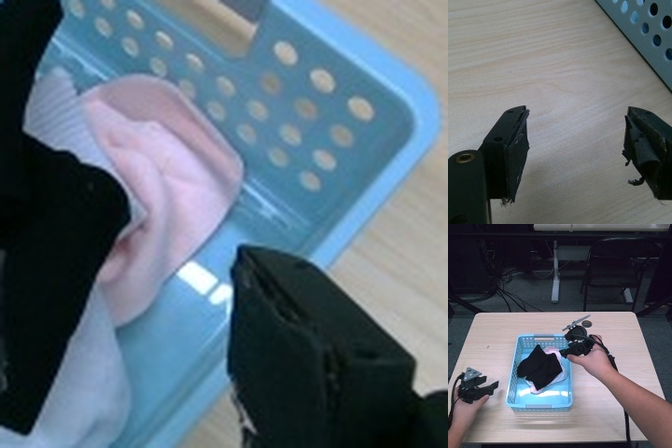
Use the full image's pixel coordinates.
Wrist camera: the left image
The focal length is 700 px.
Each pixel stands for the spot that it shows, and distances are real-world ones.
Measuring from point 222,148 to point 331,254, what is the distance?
0.326 feet

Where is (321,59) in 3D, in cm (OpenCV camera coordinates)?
(2.9, -5.1, 23.2)

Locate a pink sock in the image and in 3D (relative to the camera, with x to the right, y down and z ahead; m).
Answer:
(171, 187), at (-0.021, -0.014, 0.272)

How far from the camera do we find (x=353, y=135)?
245mm

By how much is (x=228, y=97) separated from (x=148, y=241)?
6.2 centimetres

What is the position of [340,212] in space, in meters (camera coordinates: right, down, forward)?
(0.034, -0.003, 0.230)

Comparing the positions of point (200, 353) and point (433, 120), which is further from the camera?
point (200, 353)

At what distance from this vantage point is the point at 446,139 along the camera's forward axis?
1.058 feet

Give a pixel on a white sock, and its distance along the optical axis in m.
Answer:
[87, 407], 0.220 m

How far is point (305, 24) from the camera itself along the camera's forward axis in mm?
228

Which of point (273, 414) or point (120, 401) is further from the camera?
point (120, 401)

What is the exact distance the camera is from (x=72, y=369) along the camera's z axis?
21.9cm

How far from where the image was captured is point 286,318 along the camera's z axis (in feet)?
0.282

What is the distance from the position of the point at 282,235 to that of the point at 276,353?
8.01 inches

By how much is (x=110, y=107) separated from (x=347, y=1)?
12.8cm

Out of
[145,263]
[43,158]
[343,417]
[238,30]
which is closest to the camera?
[343,417]

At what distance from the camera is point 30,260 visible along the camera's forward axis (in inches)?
7.82

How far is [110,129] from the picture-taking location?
0.276 m

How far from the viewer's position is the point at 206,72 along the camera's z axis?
0.878 feet
